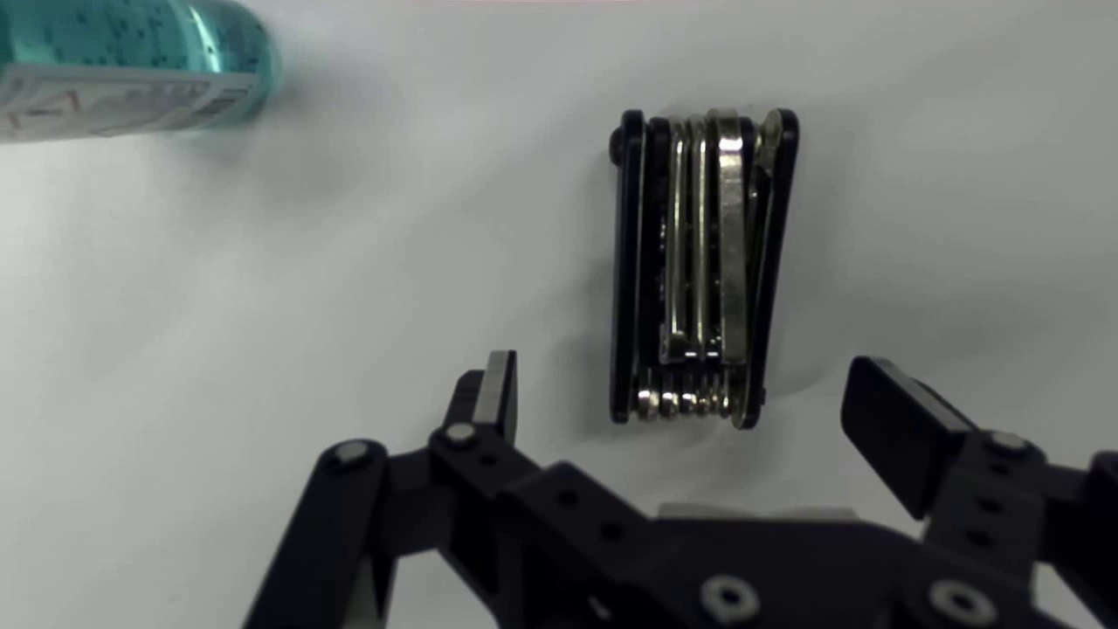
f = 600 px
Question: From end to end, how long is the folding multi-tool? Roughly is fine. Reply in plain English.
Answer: Probably 8 centimeters.

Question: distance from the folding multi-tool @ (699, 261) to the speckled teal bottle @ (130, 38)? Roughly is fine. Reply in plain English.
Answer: 13 centimeters

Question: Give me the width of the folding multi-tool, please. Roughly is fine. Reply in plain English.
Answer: About 4 centimeters, judging by the image.

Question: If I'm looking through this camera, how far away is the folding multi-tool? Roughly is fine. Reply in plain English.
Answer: Its depth is about 15 centimeters.

